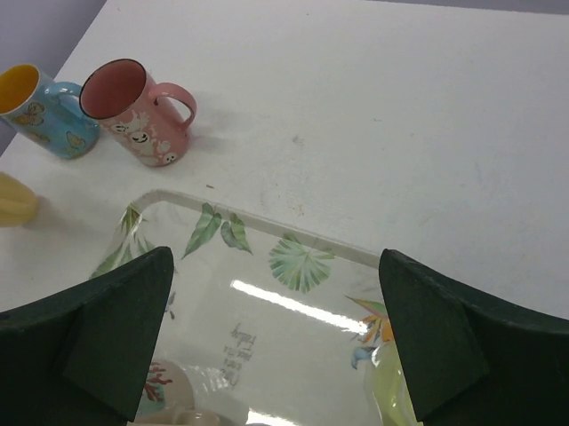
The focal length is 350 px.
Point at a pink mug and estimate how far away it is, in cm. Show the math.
Position in the image: (121, 97)
Endpoints: (115, 139), (164, 82)
Apparent size = sqrt((164 - 115)^2 + (139 - 82)^2) = 75 px
True size: about 9.1 cm
Depth = focal length * true size / apparent size = 350 * 9.1 / 75 = 42.5 cm
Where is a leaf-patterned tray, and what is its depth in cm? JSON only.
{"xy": [276, 312], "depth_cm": 37.2}
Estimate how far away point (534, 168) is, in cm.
37.3
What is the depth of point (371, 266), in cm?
36.9
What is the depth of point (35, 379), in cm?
6.6
